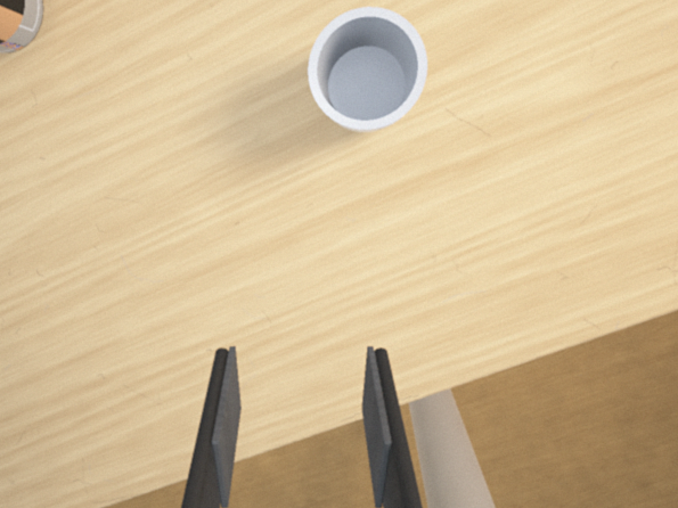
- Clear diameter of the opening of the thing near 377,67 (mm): 45 mm
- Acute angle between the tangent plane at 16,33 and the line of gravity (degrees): 0°
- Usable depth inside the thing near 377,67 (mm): 48 mm
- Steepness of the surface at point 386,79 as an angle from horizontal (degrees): 0°
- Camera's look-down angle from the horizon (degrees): 78°
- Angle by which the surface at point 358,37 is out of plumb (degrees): 2°
